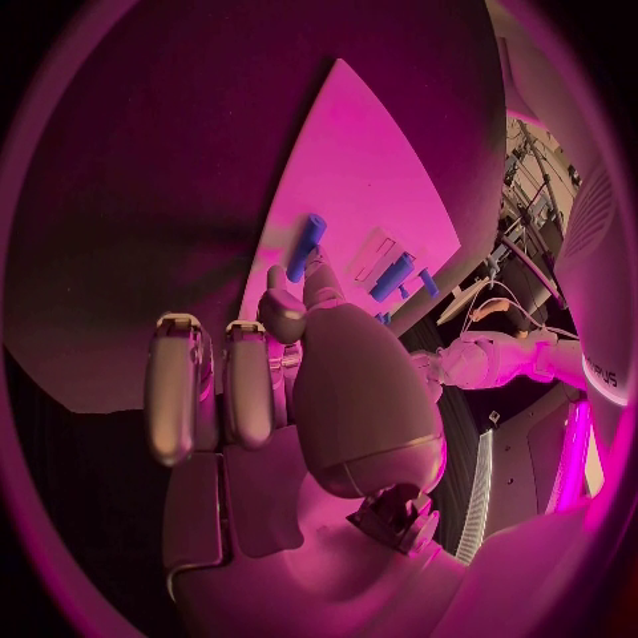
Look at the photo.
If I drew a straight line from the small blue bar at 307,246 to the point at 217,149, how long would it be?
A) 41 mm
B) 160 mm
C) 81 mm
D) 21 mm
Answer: C)
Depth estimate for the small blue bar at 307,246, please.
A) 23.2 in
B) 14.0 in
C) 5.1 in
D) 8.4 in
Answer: C)
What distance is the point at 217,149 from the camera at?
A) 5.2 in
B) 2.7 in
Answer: B)
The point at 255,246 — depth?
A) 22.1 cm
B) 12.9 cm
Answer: B)
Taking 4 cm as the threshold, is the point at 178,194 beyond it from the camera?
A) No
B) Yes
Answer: B)
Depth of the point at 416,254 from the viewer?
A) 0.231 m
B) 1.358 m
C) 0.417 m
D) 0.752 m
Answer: A)
